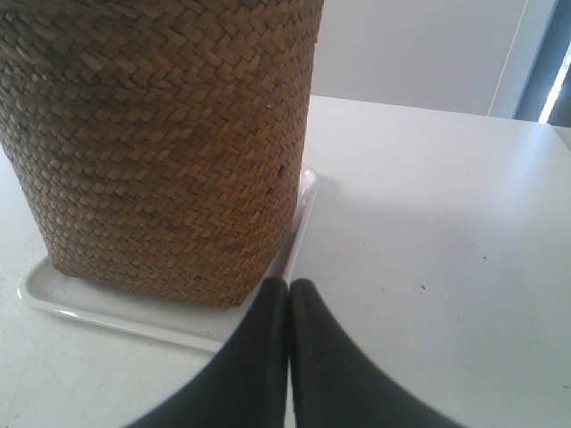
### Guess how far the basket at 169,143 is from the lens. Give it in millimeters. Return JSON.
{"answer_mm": 236}

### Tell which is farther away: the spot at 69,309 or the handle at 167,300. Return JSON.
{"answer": null}

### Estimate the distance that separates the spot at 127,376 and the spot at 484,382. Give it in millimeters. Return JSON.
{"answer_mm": 232}

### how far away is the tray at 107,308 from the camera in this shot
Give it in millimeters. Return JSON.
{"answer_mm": 328}

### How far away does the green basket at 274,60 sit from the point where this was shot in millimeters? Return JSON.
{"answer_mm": null}

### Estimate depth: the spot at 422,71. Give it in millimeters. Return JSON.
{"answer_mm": 733}

